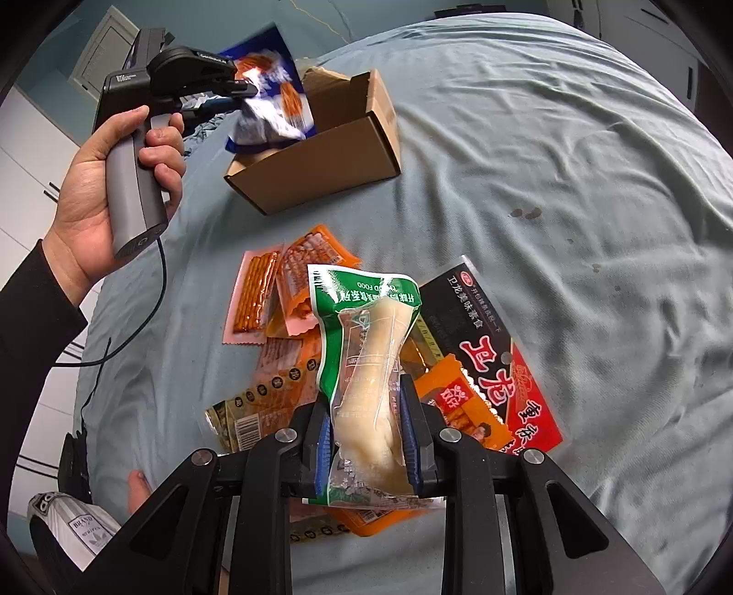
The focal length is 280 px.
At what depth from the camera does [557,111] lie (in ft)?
0.657

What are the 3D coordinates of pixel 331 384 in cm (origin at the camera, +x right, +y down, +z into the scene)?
(-1.3, 2.6, 10.1)

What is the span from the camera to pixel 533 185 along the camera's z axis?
190 mm

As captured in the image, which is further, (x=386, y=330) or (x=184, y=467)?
(x=386, y=330)

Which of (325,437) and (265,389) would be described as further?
(265,389)

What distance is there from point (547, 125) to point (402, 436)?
31.5 cm

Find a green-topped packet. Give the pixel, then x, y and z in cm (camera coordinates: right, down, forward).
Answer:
[367, 362], at (0.0, 1.8, 10.2)

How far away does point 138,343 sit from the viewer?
0.364 m

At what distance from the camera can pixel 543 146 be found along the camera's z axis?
7.72 inches

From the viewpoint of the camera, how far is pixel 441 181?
0.229 metres

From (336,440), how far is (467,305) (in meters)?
0.115

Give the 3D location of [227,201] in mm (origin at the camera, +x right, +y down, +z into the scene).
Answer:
(-220, -177, 386)

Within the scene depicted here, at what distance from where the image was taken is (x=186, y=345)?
0.292 m

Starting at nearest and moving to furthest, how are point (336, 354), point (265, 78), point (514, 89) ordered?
point (336, 354)
point (265, 78)
point (514, 89)

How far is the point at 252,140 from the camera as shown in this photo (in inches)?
9.37

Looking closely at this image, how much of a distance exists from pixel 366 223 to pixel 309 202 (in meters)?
0.087

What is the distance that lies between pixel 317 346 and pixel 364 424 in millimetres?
110

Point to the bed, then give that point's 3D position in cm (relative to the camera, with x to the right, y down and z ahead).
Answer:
(573,183), at (17.3, -10.8, 17.3)

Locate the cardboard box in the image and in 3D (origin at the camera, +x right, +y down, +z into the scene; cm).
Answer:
(321, 160), at (-4.3, -14.3, 23.7)

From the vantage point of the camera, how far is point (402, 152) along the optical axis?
265mm
